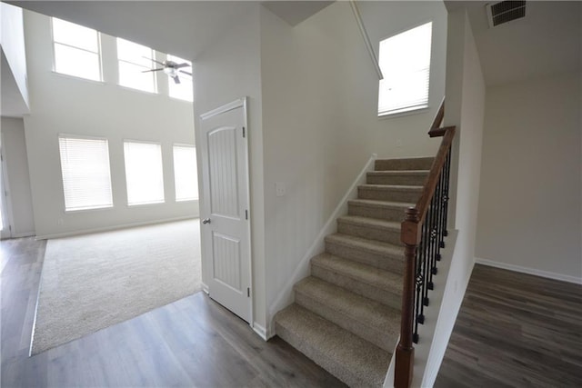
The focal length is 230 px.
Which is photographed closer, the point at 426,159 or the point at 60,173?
the point at 426,159

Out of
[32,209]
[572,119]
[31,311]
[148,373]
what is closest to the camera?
[148,373]

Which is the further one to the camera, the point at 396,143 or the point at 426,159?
the point at 396,143

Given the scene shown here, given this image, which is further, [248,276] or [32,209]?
[32,209]

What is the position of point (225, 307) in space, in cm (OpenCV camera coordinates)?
(-73, 125, 258)

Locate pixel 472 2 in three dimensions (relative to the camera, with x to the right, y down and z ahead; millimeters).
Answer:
(1486, -1571, 1923)

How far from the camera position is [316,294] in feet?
7.11

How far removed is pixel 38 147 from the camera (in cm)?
515

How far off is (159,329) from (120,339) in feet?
1.01

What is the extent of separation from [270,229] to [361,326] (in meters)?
1.06

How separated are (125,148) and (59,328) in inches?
209

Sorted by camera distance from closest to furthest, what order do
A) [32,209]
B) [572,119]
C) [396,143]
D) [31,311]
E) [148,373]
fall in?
[148,373] → [31,311] → [572,119] → [396,143] → [32,209]

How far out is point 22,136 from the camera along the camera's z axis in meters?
5.28

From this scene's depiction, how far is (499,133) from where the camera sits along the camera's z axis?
3578mm

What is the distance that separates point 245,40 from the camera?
2.03 meters

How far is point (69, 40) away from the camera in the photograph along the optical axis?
5.51m

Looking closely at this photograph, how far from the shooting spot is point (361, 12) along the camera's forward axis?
15.5 feet

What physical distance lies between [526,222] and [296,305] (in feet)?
12.0

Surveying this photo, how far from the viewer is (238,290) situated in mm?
2369

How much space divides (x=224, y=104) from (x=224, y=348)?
2229 millimetres

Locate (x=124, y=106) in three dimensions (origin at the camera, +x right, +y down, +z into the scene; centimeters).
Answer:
(-444, -232, 625)

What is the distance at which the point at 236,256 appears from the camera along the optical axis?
7.68ft

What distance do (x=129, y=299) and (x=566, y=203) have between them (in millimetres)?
5761
